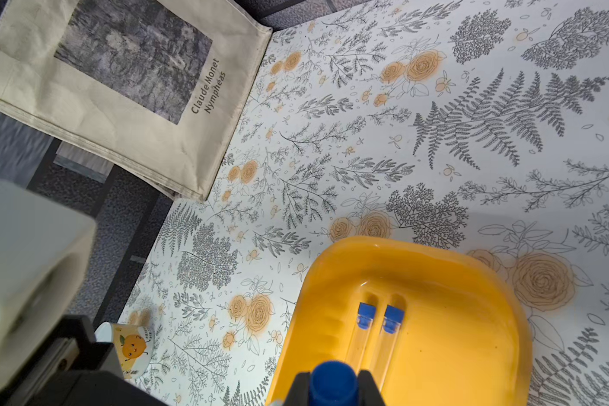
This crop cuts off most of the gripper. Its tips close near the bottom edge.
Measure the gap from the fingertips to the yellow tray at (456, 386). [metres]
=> 0.165 m
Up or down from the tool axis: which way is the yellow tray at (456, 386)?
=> down
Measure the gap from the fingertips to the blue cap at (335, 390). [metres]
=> 0.012 m
